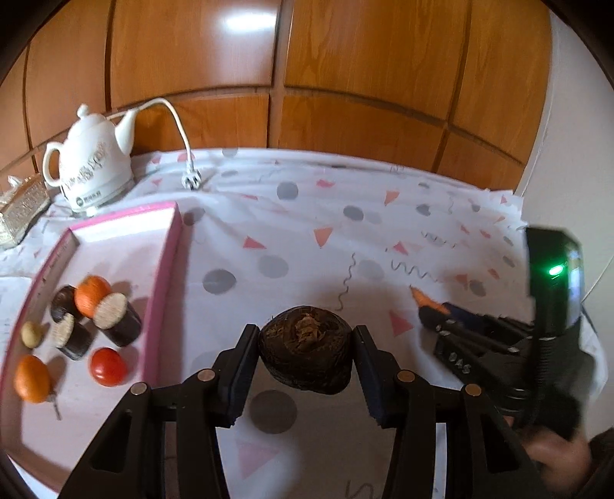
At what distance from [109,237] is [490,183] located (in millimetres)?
867

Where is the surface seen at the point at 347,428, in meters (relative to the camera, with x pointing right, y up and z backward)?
(0.028, -0.106, -0.127)

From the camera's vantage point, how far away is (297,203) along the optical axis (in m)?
0.327

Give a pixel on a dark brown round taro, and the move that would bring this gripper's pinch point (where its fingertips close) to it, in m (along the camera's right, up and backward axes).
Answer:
(307,347), offset (0.001, 0.000, 0.031)

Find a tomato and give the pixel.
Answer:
(108,365)

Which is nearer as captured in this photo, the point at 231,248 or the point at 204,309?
the point at 204,309

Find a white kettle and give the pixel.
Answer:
(90, 178)

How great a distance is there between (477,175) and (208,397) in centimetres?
72.1

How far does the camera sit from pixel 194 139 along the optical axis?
1.295 ft

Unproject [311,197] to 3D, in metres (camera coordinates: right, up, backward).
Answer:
(0.010, 0.102, -0.333)

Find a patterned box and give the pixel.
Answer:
(20,207)

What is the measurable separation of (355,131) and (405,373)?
47.4cm

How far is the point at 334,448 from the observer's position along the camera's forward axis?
116 millimetres

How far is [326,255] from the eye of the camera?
257 millimetres

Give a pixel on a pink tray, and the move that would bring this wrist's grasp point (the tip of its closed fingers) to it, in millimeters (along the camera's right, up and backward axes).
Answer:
[163,275], offset (-122, 28, -47)

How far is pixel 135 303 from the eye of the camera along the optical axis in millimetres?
170

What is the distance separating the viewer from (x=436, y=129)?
16.13 inches

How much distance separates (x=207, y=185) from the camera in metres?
0.345

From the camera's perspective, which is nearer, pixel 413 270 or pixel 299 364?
pixel 299 364

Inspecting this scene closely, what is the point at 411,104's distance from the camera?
0.372m

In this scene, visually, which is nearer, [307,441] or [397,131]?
[307,441]

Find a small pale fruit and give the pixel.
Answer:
(29, 334)

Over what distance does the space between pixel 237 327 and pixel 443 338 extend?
5.97 inches
